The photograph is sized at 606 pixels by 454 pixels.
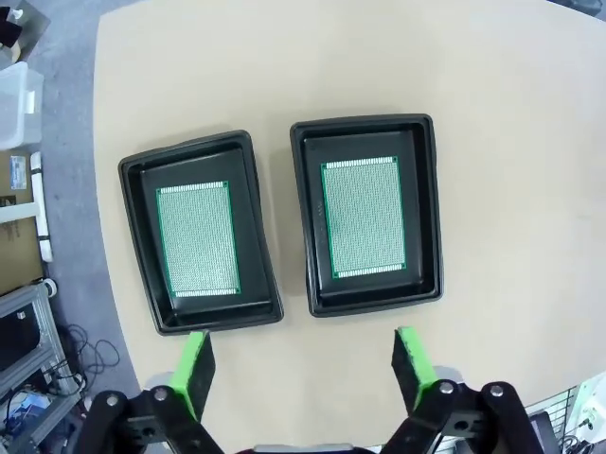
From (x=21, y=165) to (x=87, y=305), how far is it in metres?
0.70

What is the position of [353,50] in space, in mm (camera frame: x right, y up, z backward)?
(52, 189, -319)

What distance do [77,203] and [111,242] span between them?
114.4cm

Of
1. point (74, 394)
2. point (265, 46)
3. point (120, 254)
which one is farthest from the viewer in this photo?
point (74, 394)

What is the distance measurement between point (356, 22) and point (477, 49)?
5.69 inches

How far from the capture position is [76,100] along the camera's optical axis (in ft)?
3.74

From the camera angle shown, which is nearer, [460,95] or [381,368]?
[460,95]

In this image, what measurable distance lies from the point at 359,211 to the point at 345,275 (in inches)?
2.72

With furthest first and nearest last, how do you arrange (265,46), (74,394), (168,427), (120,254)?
(74,394) → (120,254) → (265,46) → (168,427)

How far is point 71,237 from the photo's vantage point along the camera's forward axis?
1.24 meters

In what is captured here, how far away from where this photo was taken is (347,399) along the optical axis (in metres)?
0.38

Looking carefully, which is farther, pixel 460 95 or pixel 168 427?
pixel 460 95

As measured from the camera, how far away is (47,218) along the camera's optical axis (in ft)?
4.02

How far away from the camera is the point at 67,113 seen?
1148 mm

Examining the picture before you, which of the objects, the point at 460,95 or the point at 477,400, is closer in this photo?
the point at 477,400

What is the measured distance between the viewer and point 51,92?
112.8 cm

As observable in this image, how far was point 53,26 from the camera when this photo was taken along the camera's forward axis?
1.07 m

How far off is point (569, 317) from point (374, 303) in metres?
0.32

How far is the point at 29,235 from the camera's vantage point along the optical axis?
117.6 cm

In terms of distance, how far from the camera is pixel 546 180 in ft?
1.12

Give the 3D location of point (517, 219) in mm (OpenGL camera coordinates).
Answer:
(253, 14, -349)

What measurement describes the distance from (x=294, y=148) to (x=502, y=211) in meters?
0.25

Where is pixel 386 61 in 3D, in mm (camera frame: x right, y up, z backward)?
(88, 178, -321)
